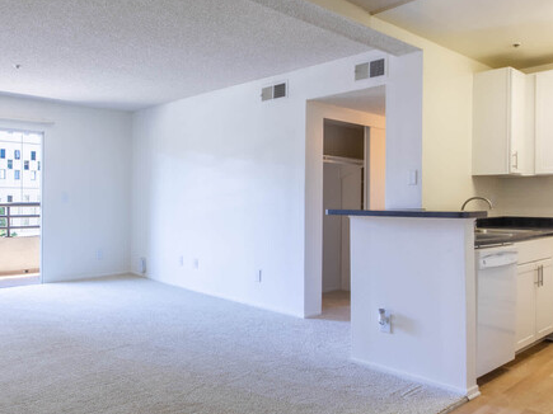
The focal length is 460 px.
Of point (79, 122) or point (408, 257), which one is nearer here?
point (408, 257)

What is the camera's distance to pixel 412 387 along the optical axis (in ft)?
9.24

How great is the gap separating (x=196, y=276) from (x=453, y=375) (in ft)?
11.9

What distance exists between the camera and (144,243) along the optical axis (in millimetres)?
6698

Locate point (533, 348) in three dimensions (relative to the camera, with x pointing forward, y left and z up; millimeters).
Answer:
(3783, -1969, -1097)

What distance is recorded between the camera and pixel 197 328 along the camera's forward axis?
3997 millimetres

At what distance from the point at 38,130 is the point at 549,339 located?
20.2 feet

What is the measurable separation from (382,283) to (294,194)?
1751 millimetres

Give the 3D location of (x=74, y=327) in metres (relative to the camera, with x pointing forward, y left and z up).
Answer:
(3.91, 1.79, -1.06)

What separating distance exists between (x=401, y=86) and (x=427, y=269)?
64.1 inches

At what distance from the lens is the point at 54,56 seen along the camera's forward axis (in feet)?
13.2

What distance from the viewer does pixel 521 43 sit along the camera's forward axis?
12.8 feet

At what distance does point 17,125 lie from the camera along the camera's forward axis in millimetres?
5768

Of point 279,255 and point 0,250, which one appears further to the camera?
point 0,250

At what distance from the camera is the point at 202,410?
240cm

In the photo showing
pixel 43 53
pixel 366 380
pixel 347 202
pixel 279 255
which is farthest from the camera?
pixel 347 202

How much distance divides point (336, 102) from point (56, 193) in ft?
13.1

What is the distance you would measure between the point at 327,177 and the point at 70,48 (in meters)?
3.29

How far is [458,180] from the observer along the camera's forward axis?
161 inches

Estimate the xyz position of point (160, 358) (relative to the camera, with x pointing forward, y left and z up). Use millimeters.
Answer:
(3193, 823, -1076)

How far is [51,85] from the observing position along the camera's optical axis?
510 centimetres

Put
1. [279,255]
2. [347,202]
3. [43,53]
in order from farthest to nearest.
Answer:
1. [347,202]
2. [279,255]
3. [43,53]

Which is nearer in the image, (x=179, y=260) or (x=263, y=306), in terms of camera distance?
(x=263, y=306)
